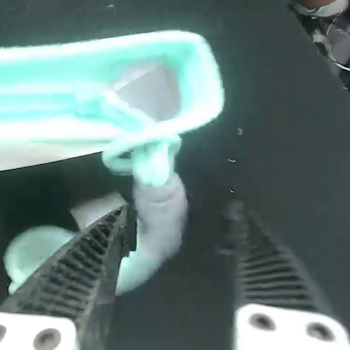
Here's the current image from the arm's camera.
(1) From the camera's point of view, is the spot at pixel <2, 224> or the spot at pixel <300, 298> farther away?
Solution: The spot at pixel <2, 224>
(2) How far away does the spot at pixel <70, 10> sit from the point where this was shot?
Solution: Approx. 12.0 inches
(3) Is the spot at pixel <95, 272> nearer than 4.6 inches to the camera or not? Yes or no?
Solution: Yes
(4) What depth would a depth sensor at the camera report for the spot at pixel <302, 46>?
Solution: Approx. 15.8 inches
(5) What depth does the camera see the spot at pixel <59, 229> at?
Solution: Approx. 10.8 inches
